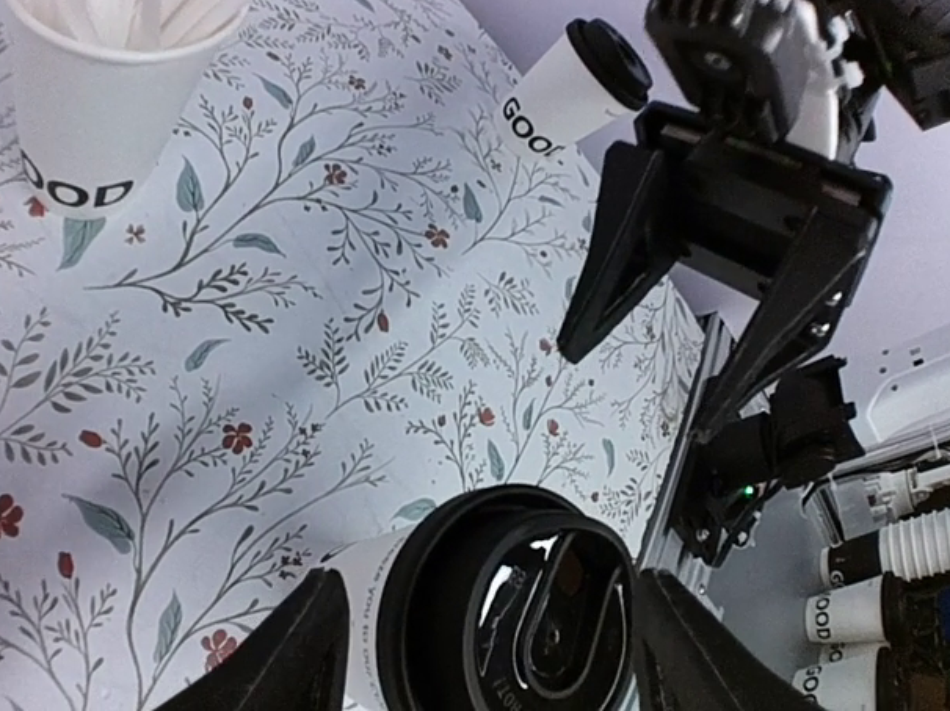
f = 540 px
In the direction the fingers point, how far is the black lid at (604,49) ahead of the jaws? 0.343 m
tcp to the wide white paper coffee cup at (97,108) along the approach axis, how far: 0.083 m
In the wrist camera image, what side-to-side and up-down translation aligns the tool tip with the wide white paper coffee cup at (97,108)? 0.125 m to the left, 0.094 m up
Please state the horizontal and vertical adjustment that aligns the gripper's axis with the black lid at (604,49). 0.083 m to the right, 0.121 m up
